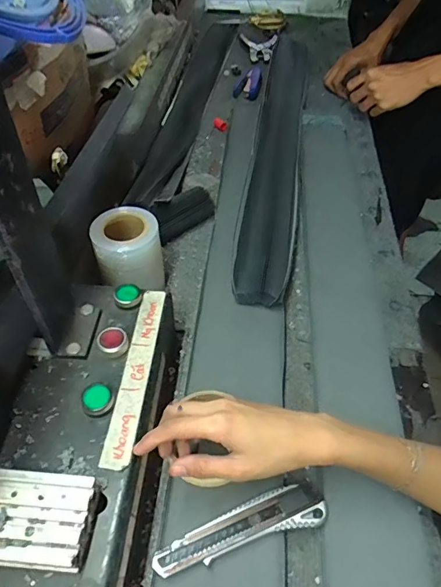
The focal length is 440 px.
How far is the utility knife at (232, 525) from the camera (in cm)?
37.0
